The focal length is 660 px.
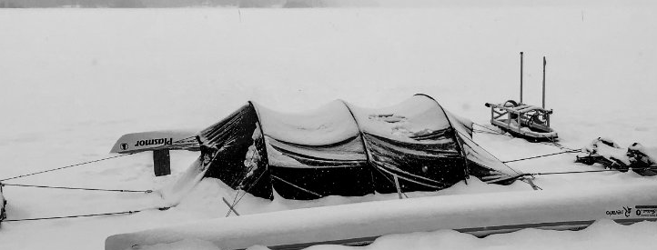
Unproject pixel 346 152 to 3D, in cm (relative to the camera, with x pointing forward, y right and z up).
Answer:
(925, 24, -38)

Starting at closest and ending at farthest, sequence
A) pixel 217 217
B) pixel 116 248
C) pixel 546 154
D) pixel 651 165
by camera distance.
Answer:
pixel 116 248 < pixel 217 217 < pixel 651 165 < pixel 546 154

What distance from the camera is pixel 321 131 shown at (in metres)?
9.76

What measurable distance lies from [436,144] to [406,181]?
2.57 ft

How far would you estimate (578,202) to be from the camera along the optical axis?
8.29 m

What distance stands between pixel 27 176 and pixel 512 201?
8.09 meters

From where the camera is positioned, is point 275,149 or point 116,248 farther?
point 275,149

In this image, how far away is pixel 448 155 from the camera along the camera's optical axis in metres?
9.54

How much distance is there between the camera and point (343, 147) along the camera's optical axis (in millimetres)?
9313

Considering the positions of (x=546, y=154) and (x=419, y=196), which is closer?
(x=419, y=196)

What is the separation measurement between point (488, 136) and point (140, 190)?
7.73 metres

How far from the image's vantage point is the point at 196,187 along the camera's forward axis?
9487mm

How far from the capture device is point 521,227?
8.02 metres

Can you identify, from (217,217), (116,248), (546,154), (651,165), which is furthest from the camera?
(546,154)

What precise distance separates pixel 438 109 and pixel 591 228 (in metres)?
2.96

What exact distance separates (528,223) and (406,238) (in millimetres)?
1539

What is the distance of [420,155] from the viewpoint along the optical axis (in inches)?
372

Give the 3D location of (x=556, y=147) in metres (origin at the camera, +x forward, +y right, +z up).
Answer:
(13.46, 4.56, -0.46)

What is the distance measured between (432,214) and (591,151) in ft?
17.9

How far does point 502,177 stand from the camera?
9.76 meters

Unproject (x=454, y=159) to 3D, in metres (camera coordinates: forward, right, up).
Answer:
(9.52, 1.79, -0.49)

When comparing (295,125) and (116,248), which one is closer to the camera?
(116,248)

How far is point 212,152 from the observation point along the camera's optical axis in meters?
9.75
